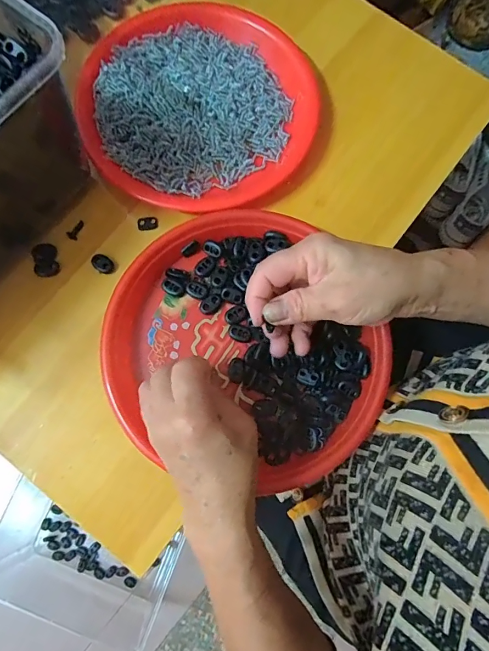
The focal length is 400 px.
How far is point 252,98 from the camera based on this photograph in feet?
1.355

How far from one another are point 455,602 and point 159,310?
29.1 cm

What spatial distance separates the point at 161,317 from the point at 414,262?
21.4cm

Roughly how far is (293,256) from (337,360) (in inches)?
4.61

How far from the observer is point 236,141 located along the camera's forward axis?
398 millimetres

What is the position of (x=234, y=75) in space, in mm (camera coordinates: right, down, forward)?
(-11, -253, 416)

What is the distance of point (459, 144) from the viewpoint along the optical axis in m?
0.430

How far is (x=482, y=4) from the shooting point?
1023 mm

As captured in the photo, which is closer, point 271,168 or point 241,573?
point 241,573

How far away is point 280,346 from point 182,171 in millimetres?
206

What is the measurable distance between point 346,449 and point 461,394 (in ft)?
0.360

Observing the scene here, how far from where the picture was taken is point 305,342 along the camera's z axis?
305 millimetres

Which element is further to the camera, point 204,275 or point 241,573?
point 204,275

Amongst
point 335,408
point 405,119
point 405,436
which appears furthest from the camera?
point 405,119

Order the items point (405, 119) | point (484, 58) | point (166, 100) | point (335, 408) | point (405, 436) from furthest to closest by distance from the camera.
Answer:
point (484, 58)
point (405, 119)
point (166, 100)
point (335, 408)
point (405, 436)

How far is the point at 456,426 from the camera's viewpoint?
0.231m

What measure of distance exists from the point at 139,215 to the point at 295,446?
0.258 meters

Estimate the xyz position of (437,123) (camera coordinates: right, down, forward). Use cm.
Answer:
(20.5, -21.4, 43.6)

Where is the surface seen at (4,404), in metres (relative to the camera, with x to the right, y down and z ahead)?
(-0.202, 0.067, 0.333)

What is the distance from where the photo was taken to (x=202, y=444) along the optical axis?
0.242m

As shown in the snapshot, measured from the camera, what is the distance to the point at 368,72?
439 mm

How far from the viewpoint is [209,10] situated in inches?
16.68

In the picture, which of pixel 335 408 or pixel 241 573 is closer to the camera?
pixel 241 573
